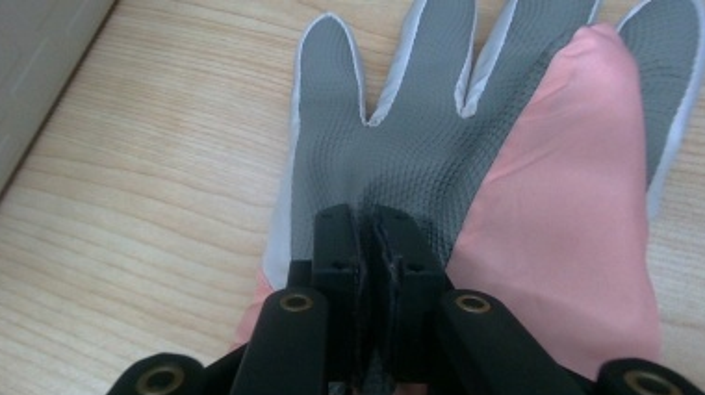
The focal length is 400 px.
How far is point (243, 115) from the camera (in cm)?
16.4
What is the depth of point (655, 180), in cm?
9.3
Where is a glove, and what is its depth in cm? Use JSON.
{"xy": [518, 151], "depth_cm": 9.7}
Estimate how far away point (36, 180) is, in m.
0.17
